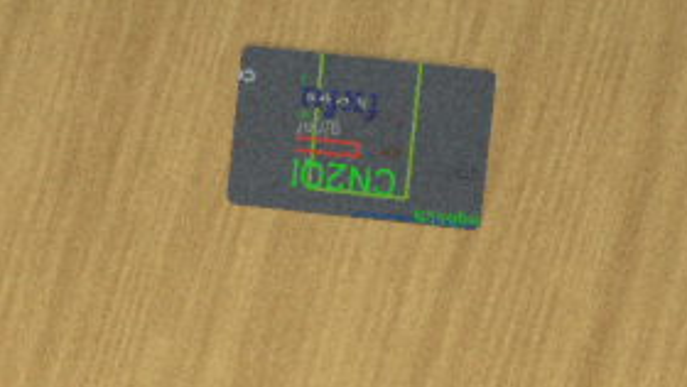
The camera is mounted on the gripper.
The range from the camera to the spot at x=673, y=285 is 16 in.
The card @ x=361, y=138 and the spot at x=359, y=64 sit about 1 in from each other.
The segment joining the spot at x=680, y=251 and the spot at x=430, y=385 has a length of 4 in.
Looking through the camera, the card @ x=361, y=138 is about 17 in away.
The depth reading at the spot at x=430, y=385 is 17 in.
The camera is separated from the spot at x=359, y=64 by 17 in.
